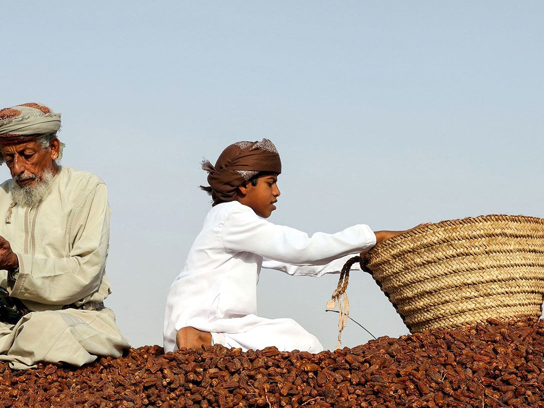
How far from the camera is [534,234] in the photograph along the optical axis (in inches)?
208

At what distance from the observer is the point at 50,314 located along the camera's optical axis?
512 cm

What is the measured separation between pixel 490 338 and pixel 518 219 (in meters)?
0.70

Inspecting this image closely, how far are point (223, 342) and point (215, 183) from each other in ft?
2.93

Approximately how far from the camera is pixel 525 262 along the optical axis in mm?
5284

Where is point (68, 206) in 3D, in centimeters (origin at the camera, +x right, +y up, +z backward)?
(-122, -1, -542)

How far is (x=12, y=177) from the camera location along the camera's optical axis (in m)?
5.62

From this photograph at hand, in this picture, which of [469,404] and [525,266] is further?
[525,266]

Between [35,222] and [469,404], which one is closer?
[469,404]

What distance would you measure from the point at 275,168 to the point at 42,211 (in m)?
1.42

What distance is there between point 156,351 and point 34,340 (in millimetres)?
737

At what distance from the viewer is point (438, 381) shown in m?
4.60

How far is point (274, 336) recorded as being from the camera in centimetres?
509

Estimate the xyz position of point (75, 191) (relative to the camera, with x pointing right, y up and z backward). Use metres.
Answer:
(-1.19, 0.08, -5.49)

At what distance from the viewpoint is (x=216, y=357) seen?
4764 millimetres

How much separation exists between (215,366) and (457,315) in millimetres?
1426

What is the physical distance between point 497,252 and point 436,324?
531 millimetres

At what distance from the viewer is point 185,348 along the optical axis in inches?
195

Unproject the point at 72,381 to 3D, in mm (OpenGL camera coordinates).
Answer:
(-1068, -949, -4848)

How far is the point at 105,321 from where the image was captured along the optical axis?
5.36 meters
